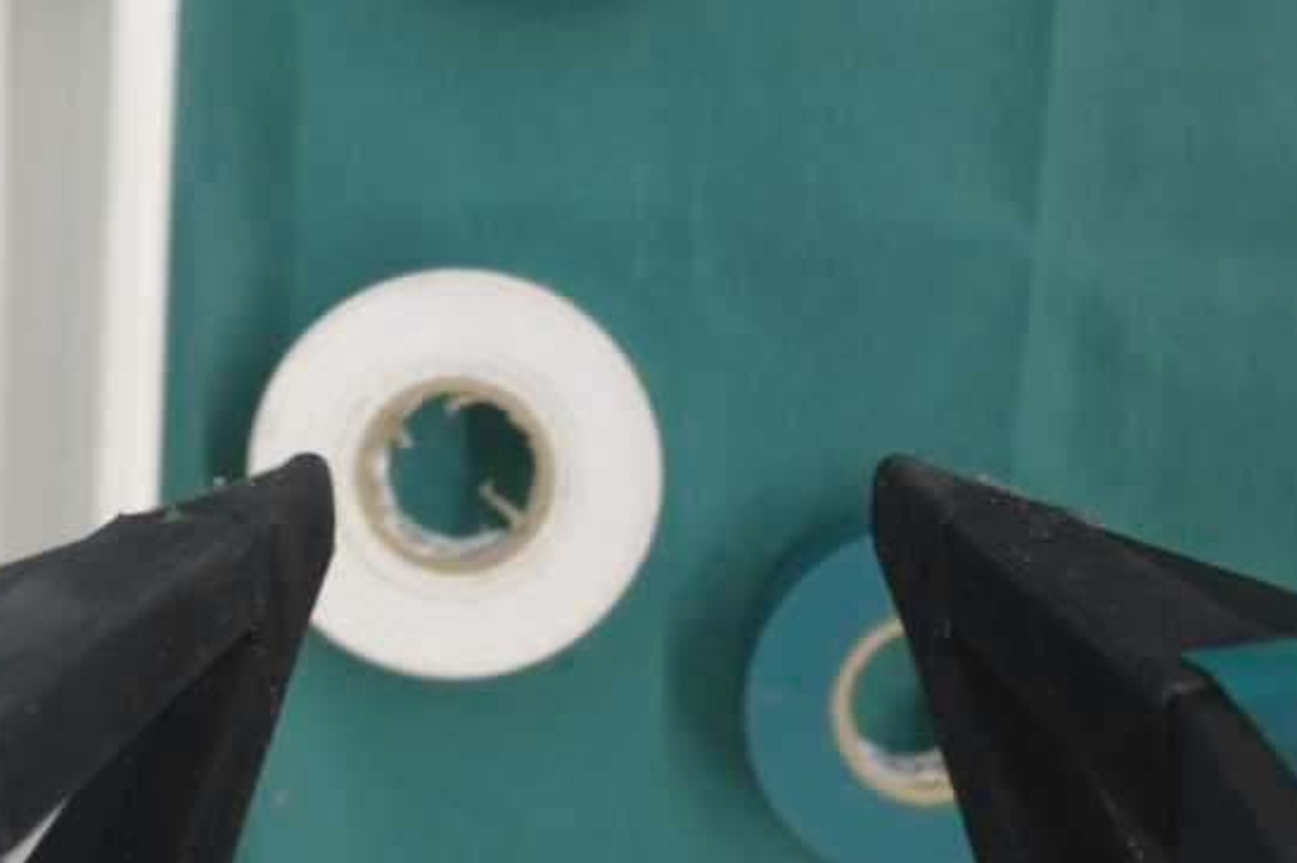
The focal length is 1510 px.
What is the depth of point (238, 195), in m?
0.29
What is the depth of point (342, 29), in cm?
29.2
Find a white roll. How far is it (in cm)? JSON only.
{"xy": [430, 603], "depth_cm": 28.5}
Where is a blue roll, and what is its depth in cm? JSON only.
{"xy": [892, 833], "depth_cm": 29.2}
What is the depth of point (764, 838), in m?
0.31
